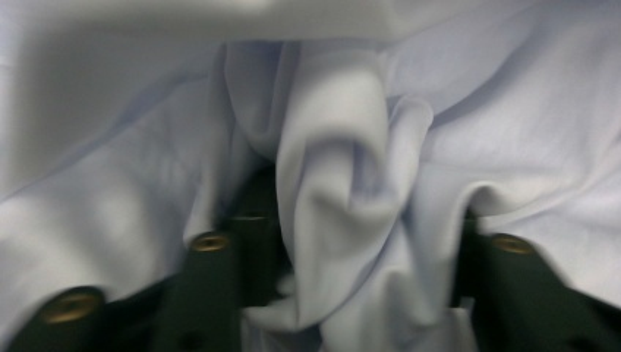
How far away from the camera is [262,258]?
0.079m

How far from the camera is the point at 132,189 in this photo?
12.3 centimetres

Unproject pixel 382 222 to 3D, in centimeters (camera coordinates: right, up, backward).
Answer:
(2.0, -1.3, -8.8)

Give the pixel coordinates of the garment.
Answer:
[330,147]

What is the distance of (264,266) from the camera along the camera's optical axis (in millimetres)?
79

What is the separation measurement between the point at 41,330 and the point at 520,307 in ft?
0.252

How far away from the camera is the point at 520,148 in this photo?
0.325 ft

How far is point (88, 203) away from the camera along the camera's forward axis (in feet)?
0.395

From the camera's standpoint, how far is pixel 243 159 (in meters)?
0.105

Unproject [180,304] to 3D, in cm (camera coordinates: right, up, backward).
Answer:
(-2.2, -2.2, -5.3)

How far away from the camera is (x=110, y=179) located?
0.402ft

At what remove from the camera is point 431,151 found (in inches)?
3.97
